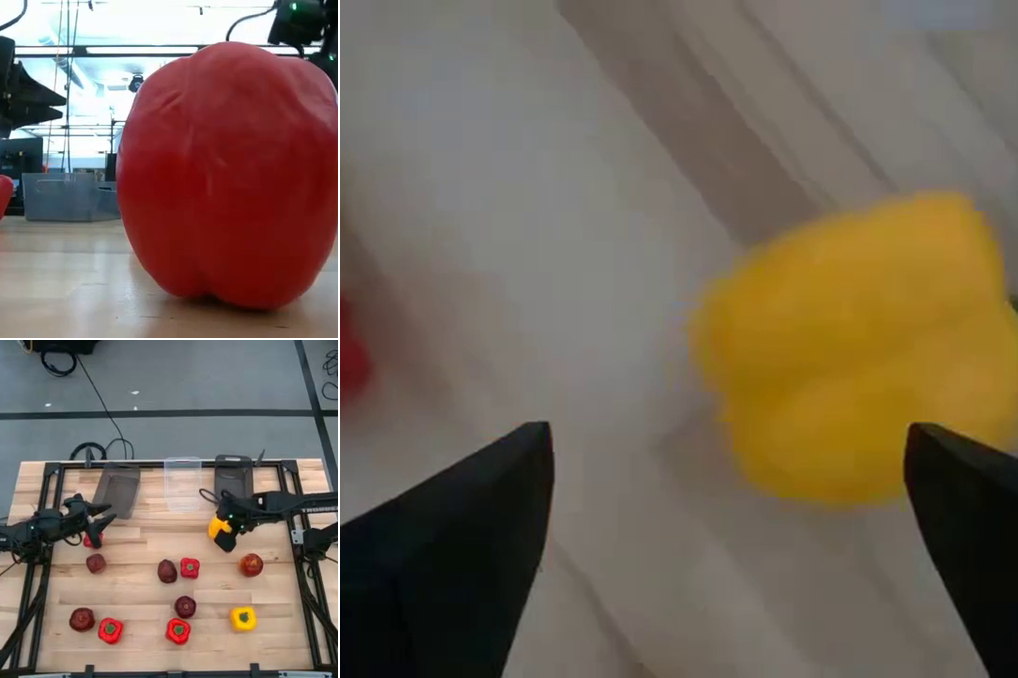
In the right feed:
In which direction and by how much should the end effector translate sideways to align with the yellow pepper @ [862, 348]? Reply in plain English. The left/right displacement of the yellow pepper @ [862, 348] relative to the tool tip is 33 mm to the right.
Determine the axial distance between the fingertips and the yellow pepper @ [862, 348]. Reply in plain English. Projected onto the approach axis, the distance from the fingertips to the yellow pepper @ [862, 348] comes to 40 mm.
